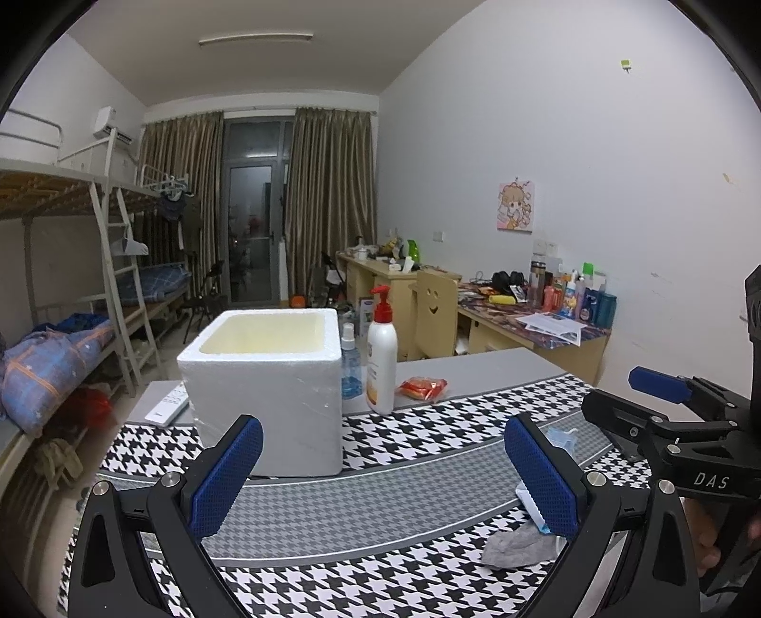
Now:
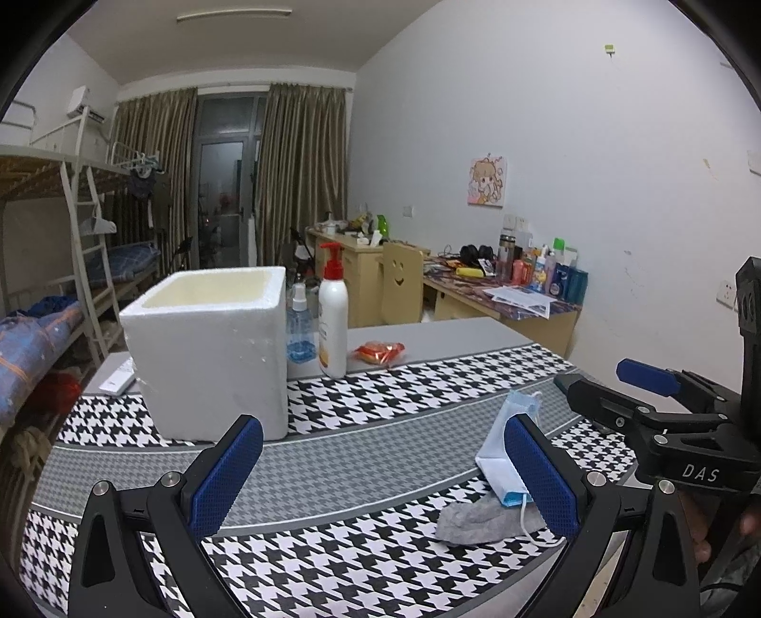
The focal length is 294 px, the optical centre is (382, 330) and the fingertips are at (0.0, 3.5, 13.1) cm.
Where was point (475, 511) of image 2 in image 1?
[517, 538]
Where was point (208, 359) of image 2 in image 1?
[271, 404]
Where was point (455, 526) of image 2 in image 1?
[500, 552]
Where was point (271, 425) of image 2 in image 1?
[328, 463]
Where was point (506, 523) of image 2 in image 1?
[543, 548]
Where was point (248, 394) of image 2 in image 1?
[308, 435]
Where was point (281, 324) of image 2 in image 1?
[340, 370]
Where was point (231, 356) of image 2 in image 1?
[295, 402]
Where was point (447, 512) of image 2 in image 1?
[493, 540]
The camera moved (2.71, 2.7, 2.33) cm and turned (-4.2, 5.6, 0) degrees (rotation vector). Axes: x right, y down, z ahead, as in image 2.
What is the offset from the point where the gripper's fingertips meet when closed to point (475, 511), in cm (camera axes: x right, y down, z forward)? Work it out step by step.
Match in image 1: (517, 538)
Lens distortion: too large to triangulate
Depth by eye ≈ 20.4 cm
Right of the camera ≈ 7.8 cm
Down from the camera ≈ 15.2 cm
From the fingertips = (right, down, depth) − fingertips = (7.8, 15.2, 20.4) − (0.0, 3.5, 13.1) = (7.8, 11.7, 7.3) cm
Between the fingers? no
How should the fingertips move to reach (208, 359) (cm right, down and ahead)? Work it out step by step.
Match in image 1: (271, 404)
Lens distortion: too large to triangulate
Depth by eye ≈ 24.0 cm
Right of the camera ≈ -16.5 cm
Down from the camera ≈ 2.7 cm
From the fingertips = (right, down, depth) − fingertips = (-16.5, 2.7, 24.0) − (0.0, 3.5, 13.1) = (-16.5, -0.8, 10.9) cm
Between the fingers? no
